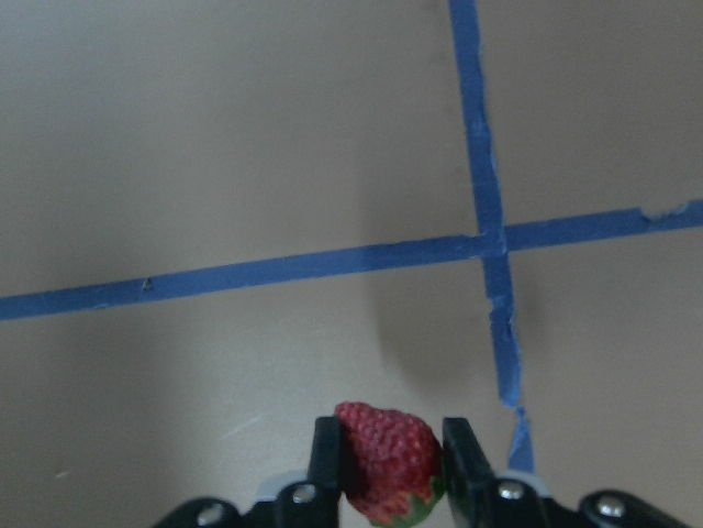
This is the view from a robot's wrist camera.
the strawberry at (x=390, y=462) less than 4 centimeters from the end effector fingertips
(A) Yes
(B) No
A
